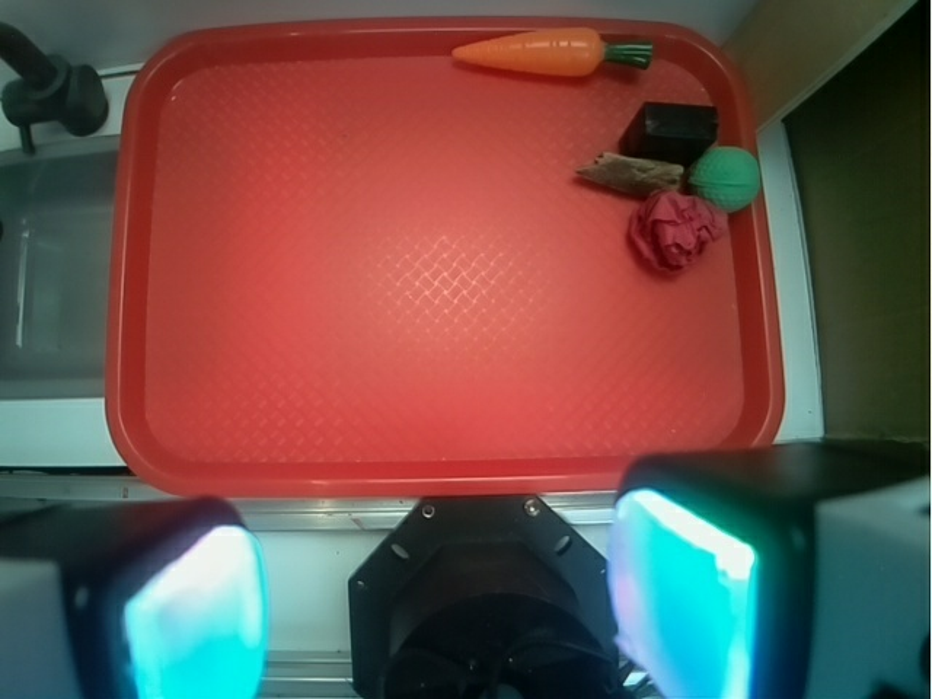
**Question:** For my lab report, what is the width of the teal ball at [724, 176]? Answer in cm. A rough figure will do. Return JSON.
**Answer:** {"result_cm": 4}

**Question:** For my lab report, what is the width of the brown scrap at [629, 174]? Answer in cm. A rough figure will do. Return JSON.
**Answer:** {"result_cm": 2}

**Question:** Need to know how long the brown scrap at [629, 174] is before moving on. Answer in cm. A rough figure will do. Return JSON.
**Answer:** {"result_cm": 7}

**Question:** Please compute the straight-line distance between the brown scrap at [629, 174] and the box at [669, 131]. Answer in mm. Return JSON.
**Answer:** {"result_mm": 32}

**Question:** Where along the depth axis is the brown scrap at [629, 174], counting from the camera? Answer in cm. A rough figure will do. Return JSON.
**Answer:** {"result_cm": 29}

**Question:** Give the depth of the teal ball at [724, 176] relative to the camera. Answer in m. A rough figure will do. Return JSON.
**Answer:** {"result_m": 0.28}

